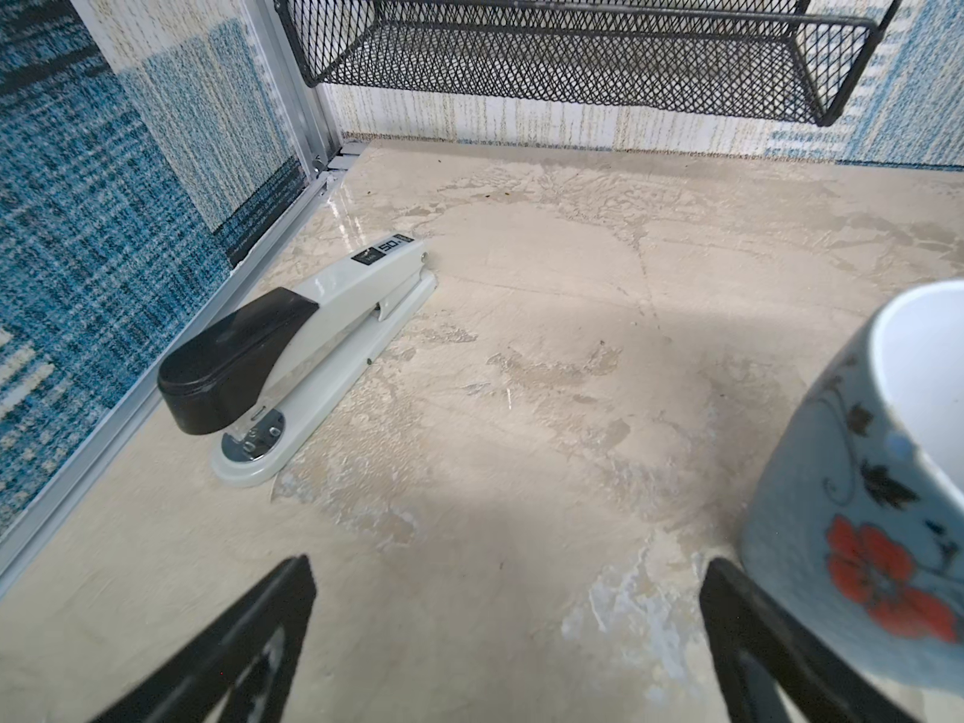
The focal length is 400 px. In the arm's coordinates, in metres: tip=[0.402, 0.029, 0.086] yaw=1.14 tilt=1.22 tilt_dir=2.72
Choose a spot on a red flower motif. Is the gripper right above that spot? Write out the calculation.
Red flower motif: pixel (870, 563)
Where the gripper would land: (512, 641)
Error right in the image ≈ 0.081 m
Error up in the image ≈ 0.001 m
Image right, in the arm's axes = (cos(yaw), sin(yaw)) = (cos(1.14), sin(1.14)) = (0.418, 0.909)
Image up, in the arm's axes = (-sin(yaw), cos(yaw)) = (-0.909, 0.418)
Move = error right × image right + error up × image up = 0.081 × (0.418, 0.909) + 0.001 × (-0.909, 0.418) = (0.033, 0.074) m
Goal = tip + move = (0.402, 0.029) + (0.033, 0.074) = (0.435, 0.103) m
Length of the move = √(0.033² + 0.074²) = 0.081 m
Lined up (within 0.02 m)? 0.081 ≥ 0.02, so no
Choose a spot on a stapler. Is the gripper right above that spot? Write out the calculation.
Stapler: pixel (259, 378)
Where the gripper would land: (512, 641)
Error right in the image ≈ -0.109 m
Error up in the image ≈ 0.083 m
Image right, in the arm's axes = (cos(yaw), sin(yaw)) = (cos(1.14), sin(1.14)) = (0.418, 0.909)
Image up, in the arm's axes = (-sin(yaw), cos(yaw)) = (-0.909, 0.418)
Move = error right × image right + error up × image up = -0.109 × (0.418, 0.909) + 0.083 × (-0.909, 0.418) = (-0.121, -0.064) m
Goal = tip + move = (0.402, 0.029) + (-0.121, -0.064) = (0.281, -0.035) m
Length of the move = √((-0.121)² + (-0.064)²) = 0.137 m
Lined up (within 0.02 m)? 0.137 ≥ 0.02, so no
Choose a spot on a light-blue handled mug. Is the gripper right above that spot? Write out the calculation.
Light-blue handled mug: pixel (922, 538)
Where the gripper would land: (512, 641)
Error right in the image ≈ 0.080 m
Error up in the image ≈ 0.000 m
Image right, in the arm's axes = (cos(yaw), sin(yaw)) = (cos(1.14), sin(1.14)) = (0.418, 0.909)
Image up, in the arm's axes = (-sin(yaw), cos(yaw)) = (-0.909, 0.418)
Move = error right × image right + error up × image up = 0.080 × (0.418, 0.909) + 0.000 × (-0.909, 0.418) = (0.033, 0.073) m
Goal = tip + move = (0.402, 0.029) + (0.033, 0.073) = (0.435, 0.102) m
Length of the move = √(0.033² + 0.073²) = 0.080 m
Lined up (within 0.02 m)? 0.080 ≥ 0.02, so no
